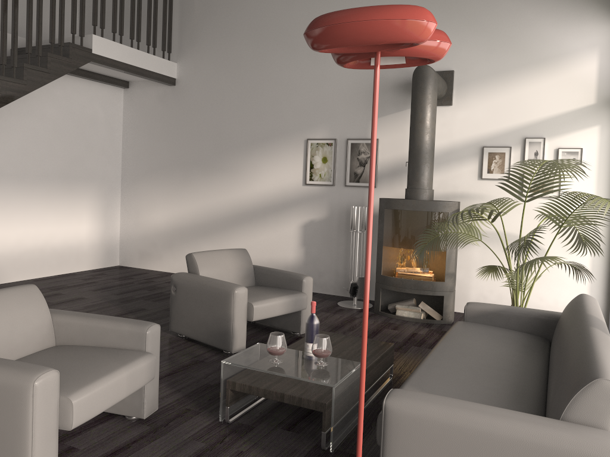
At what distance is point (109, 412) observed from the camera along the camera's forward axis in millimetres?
2920

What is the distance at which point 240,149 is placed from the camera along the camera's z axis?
23.2 feet

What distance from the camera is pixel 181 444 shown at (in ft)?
8.77

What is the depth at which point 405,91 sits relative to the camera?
19.9ft

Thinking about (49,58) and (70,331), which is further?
(49,58)

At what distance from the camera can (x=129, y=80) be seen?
25.7 feet

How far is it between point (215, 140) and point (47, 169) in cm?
220

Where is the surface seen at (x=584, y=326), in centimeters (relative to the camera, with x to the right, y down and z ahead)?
(136, 58, 256)

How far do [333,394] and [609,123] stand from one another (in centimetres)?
423

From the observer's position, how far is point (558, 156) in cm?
538

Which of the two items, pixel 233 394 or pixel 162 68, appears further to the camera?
pixel 162 68

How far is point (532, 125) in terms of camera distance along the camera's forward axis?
5.50m

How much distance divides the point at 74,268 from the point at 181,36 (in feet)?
11.7

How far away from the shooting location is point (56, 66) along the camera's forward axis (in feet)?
18.9

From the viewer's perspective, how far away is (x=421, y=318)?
5.35 meters

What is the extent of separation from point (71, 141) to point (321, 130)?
3433 mm

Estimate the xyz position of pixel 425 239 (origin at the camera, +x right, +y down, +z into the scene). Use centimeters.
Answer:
(113, 30, 496)

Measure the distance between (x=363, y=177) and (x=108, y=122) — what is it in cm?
395

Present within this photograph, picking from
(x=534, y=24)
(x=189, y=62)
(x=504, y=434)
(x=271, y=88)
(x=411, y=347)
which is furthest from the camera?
(x=189, y=62)

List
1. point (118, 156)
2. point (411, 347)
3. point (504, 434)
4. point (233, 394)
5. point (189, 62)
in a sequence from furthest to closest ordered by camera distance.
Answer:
1. point (118, 156)
2. point (189, 62)
3. point (411, 347)
4. point (233, 394)
5. point (504, 434)

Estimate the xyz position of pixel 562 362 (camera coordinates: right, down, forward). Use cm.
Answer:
(116, 70, 237)

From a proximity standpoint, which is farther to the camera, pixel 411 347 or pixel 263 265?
pixel 263 265

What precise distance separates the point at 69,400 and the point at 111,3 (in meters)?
7.28
